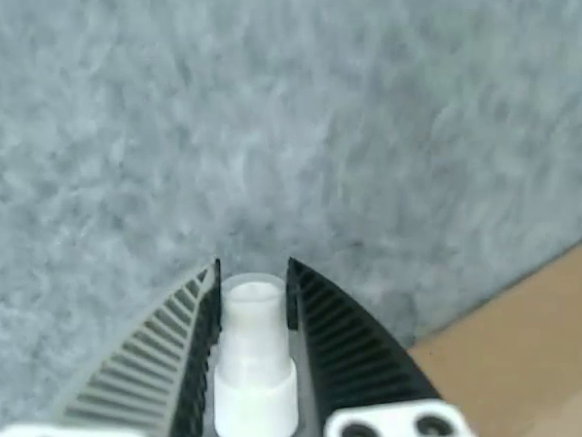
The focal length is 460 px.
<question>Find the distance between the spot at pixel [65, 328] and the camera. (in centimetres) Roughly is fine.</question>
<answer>13 cm</answer>
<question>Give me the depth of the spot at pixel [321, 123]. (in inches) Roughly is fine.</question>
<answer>5 in</answer>
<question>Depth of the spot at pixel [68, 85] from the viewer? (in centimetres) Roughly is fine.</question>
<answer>12 cm</answer>
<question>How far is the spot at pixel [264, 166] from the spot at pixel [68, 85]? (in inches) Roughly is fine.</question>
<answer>2 in</answer>
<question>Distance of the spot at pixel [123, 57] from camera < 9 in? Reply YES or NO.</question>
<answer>YES</answer>
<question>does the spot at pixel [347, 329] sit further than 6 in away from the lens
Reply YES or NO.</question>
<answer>NO</answer>
